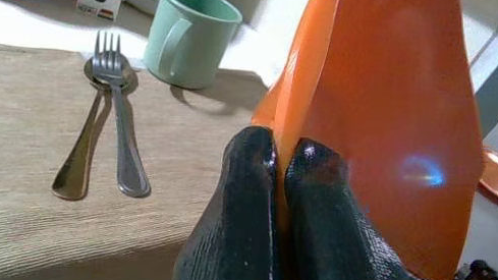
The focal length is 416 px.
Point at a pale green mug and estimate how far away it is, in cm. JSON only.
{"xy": [190, 35], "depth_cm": 38.0}
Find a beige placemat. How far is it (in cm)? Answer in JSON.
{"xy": [22, 182], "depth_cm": 24.4}
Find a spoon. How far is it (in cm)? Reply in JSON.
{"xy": [87, 136], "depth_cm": 29.9}
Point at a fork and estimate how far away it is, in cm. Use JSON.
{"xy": [118, 116], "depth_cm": 33.2}
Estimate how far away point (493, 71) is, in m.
0.335
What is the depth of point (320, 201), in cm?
6.9
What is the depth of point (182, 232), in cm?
26.3
